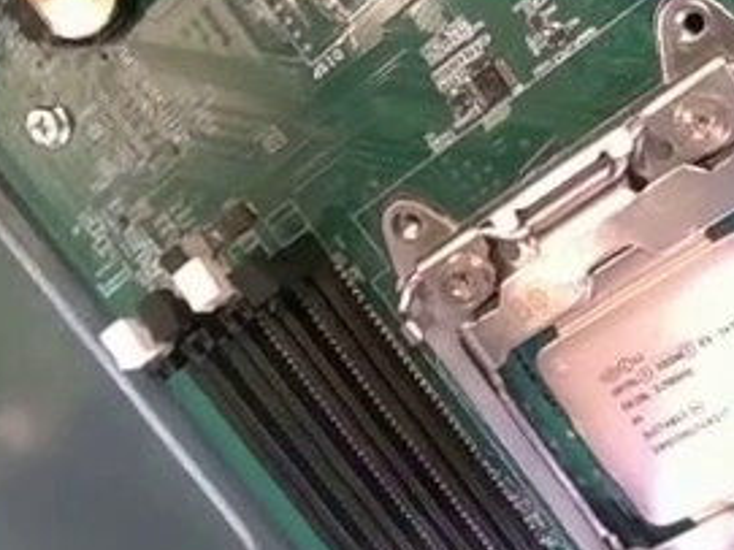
How far does the point at (201, 58) lie from the point of view of this shot?
A) 88.6 cm
B) 31.8 cm
C) 53.1 cm
D) 19.1 cm
D) 19.1 cm
How far does the point at (391, 239) lie from the point of view of this shot?
A) 18.6 cm
B) 38.7 cm
A) 18.6 cm
How far does the point at (239, 239) lie from the point of view of this shot?
A) 20.0 cm
B) 9.6 cm
A) 20.0 cm
How far does the point at (358, 4) lie from the point of view of this shot?
A) 17.7 cm
B) 27.5 cm
A) 17.7 cm
